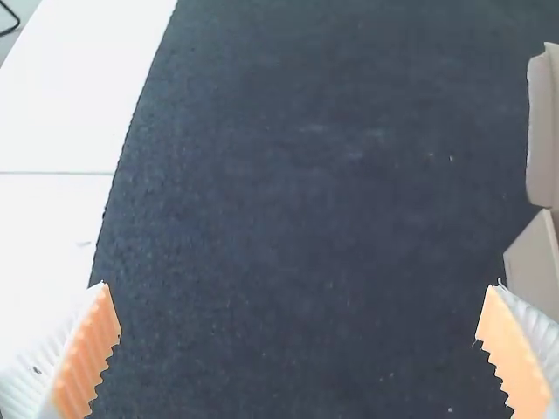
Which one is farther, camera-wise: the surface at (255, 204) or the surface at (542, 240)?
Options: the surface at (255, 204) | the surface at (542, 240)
the surface at (255, 204)
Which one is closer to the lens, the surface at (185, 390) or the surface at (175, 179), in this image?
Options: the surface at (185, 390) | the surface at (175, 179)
the surface at (185, 390)
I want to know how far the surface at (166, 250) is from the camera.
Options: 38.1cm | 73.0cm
38.1cm
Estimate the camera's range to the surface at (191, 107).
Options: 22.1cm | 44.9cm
44.9cm
